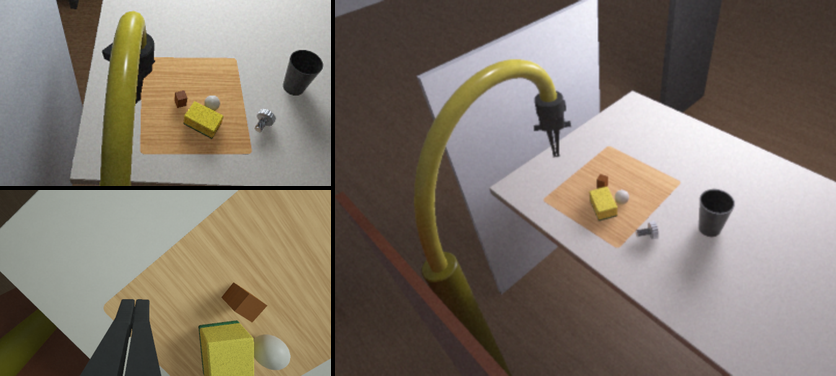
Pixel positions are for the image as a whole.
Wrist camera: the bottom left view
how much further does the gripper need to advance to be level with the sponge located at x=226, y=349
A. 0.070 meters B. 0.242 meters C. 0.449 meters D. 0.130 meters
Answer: A.
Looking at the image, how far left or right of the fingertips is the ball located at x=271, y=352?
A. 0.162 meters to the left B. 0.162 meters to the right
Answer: B.
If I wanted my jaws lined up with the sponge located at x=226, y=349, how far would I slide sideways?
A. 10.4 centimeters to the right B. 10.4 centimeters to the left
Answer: A.
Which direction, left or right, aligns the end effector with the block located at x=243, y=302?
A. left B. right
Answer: B.
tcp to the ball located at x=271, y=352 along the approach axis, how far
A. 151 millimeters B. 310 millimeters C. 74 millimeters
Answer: C.
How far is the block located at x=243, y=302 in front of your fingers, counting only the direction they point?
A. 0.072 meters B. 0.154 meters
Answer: A.
